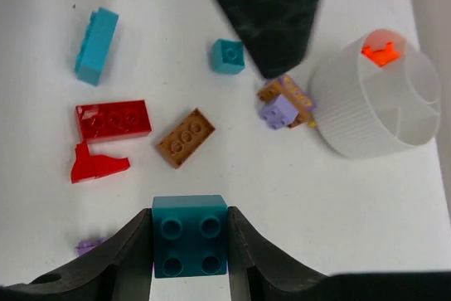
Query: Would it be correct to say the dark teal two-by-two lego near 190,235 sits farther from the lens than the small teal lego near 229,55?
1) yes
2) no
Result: 2)
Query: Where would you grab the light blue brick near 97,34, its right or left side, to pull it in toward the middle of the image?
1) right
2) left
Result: 1)
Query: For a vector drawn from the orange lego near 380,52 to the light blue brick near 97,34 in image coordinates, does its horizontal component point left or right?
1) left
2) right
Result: 1)
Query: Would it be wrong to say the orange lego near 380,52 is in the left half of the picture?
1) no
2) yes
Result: 2)
